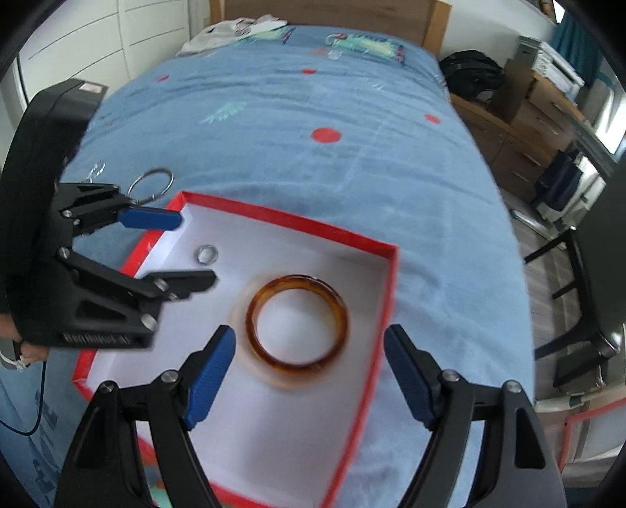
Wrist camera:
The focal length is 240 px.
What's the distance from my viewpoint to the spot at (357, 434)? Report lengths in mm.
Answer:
About 109 millimeters.
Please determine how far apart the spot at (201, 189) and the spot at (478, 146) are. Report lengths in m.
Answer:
Somewhere around 1.488 meters.
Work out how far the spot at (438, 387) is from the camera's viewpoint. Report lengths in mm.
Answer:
I'd say 62 millimeters.
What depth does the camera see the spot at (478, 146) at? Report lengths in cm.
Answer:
The depth is 102.8 centimeters.
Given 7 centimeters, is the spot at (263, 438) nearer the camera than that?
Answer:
No.
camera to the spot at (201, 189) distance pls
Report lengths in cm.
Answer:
Estimated at 24.8 centimeters.
